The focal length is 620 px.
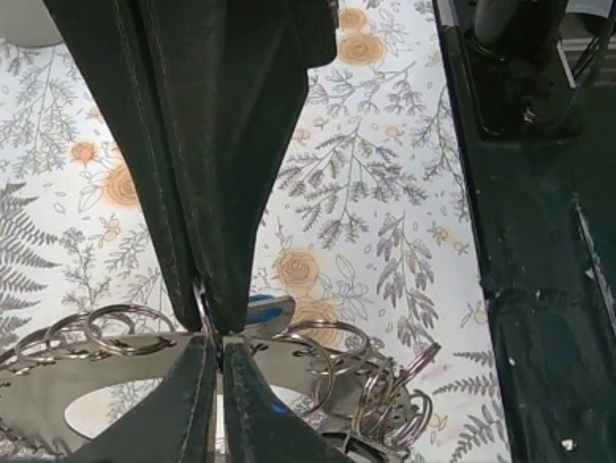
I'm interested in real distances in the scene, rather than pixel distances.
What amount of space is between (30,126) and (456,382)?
376mm

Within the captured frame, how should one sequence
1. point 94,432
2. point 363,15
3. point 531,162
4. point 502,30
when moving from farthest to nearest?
point 363,15 > point 502,30 > point 531,162 > point 94,432

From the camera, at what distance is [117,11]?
0.410 feet

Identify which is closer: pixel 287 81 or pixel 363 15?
pixel 287 81

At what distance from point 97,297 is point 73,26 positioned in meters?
0.293

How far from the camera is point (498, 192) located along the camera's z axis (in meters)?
0.445

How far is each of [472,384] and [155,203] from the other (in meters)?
0.274

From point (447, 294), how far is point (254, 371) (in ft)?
0.970

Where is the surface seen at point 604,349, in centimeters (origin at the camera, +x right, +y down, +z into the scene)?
(16.9, 6.8, 37.5)

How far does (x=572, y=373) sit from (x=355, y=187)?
179mm

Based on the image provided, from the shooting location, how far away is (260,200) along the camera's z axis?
0.161m

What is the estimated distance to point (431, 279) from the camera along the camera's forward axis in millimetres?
402

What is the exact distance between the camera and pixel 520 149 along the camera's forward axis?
0.467 meters

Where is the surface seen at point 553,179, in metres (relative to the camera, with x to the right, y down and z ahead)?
(0.165, -0.034, 0.450)

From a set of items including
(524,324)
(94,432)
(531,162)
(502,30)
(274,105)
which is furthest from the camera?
(502,30)

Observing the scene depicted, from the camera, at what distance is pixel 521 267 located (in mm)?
409

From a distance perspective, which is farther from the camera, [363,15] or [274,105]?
[363,15]

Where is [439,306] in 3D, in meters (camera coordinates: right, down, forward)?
(0.079, 0.046, 0.390)

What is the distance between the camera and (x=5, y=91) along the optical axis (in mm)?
513

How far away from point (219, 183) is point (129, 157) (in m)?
0.021

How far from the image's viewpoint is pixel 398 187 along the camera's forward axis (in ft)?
1.465

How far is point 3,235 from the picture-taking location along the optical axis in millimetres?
422

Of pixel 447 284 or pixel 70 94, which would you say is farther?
pixel 70 94
